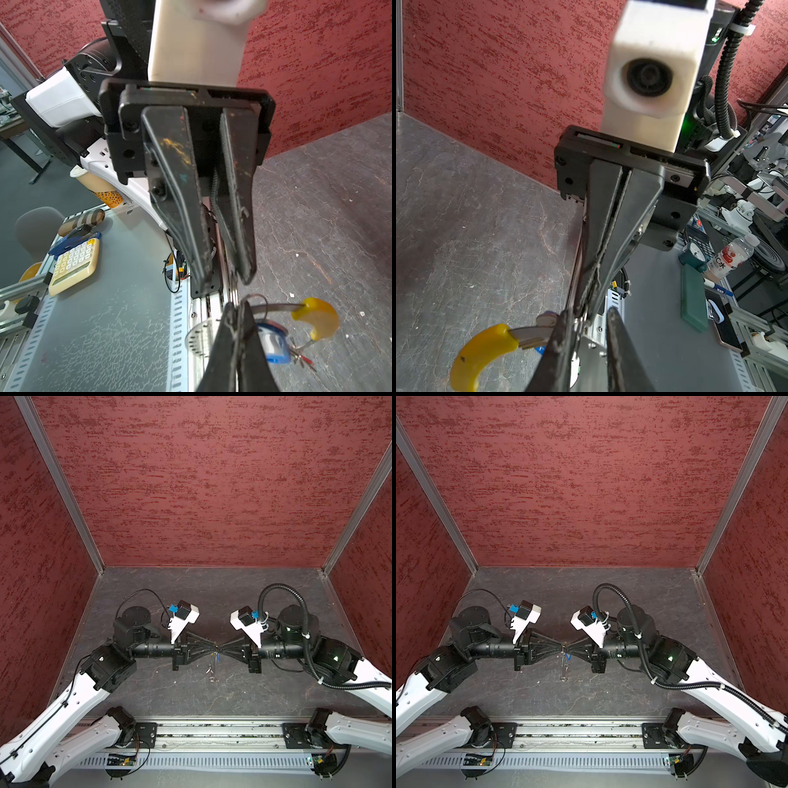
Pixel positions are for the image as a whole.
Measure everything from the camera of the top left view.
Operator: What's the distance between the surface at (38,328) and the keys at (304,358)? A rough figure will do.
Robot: about 62 centimeters
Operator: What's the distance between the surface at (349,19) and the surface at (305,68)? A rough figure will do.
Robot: about 14 centimeters
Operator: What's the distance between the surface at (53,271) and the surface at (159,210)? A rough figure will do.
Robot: about 71 centimeters
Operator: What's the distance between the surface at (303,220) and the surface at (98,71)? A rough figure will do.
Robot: about 46 centimeters
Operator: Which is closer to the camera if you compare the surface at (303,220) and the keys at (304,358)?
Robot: the keys at (304,358)
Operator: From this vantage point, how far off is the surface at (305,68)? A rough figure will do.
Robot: about 56 centimeters
